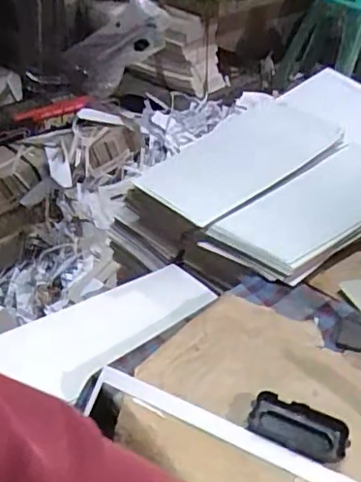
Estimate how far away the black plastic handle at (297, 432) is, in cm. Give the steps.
Endpoints: (251, 407), (347, 449)
Real size ≈ 12.0 cm
Size in pixels = √((347 - 251)² + (449 - 407)²) = 105 px
Focal length ≈ 570 px
Depth = focal length × real size / size in pixels = 570 × 12.0 / 105 = 65.1 cm
